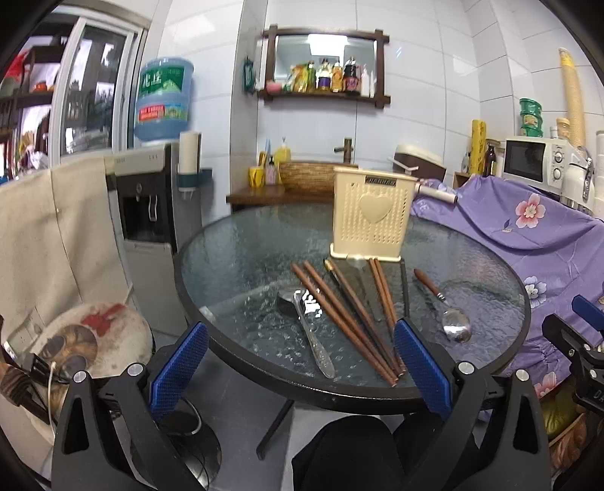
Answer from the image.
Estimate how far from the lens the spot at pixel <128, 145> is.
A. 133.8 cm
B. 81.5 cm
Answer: B
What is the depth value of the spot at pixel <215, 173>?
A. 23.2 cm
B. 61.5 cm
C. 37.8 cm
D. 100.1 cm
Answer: D
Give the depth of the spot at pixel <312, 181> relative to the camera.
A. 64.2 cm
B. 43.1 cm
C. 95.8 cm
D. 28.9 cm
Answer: C
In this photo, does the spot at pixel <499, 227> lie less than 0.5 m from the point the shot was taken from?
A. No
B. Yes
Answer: A
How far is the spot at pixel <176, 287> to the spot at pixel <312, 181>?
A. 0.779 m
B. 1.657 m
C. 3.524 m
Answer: A
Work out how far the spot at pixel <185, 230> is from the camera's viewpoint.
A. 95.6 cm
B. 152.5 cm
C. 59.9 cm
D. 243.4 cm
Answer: A
